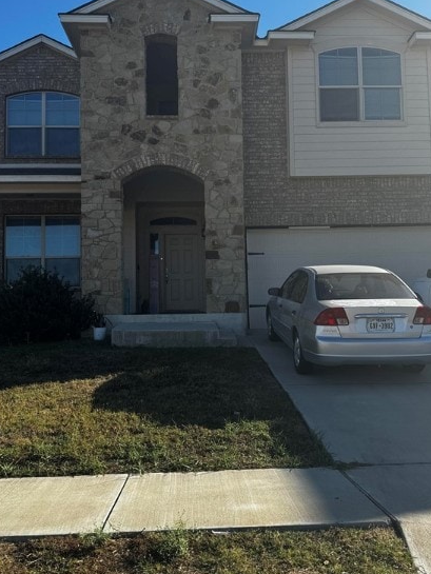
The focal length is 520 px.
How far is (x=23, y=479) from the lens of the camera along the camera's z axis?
4.21 meters

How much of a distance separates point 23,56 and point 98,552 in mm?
14863

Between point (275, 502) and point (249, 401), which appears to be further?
point (249, 401)

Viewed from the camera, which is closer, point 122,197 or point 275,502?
point 275,502

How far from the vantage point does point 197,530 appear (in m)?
3.25

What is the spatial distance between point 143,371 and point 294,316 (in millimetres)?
2385

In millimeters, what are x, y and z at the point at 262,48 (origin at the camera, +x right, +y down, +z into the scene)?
(1146, -5753, 12451)

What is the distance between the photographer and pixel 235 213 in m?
11.8

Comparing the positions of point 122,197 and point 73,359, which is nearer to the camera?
point 73,359

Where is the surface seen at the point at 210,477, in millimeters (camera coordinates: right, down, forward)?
(-40, 1501, 4133)

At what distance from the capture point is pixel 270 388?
6.71 m

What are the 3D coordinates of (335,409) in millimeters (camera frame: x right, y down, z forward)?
(1348, 1369, 5845)

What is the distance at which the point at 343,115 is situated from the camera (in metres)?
12.5

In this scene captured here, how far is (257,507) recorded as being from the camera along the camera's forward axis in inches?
140

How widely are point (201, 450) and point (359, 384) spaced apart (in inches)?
118

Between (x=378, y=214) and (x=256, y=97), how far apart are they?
4.07 meters

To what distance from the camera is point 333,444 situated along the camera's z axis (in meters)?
4.81

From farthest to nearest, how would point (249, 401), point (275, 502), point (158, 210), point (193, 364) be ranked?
1. point (158, 210)
2. point (193, 364)
3. point (249, 401)
4. point (275, 502)

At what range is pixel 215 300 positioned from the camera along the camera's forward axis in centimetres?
1178

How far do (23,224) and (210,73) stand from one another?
249 inches

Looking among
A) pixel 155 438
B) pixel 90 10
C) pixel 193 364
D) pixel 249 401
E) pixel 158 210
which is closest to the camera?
pixel 155 438

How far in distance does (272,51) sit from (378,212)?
184 inches

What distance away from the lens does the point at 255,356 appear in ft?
28.7
